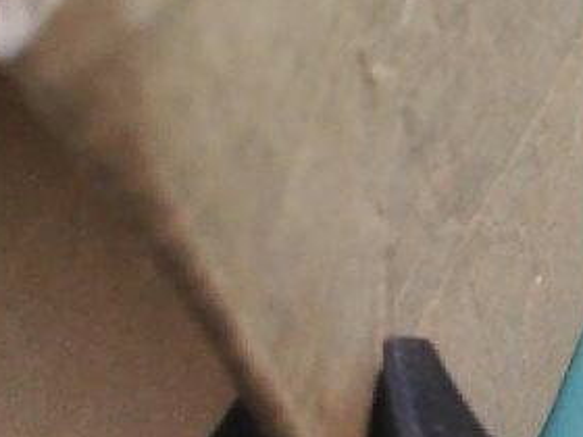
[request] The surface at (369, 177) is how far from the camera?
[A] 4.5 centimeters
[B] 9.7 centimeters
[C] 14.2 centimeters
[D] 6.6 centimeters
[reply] B
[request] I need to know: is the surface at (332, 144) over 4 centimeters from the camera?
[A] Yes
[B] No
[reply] A
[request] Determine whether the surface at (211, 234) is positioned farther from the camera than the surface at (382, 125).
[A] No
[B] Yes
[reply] A
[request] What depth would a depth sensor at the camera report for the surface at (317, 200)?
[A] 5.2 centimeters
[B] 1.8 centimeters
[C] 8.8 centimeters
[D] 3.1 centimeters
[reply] C
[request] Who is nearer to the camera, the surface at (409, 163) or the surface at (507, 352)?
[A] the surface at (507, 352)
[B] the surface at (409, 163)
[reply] B
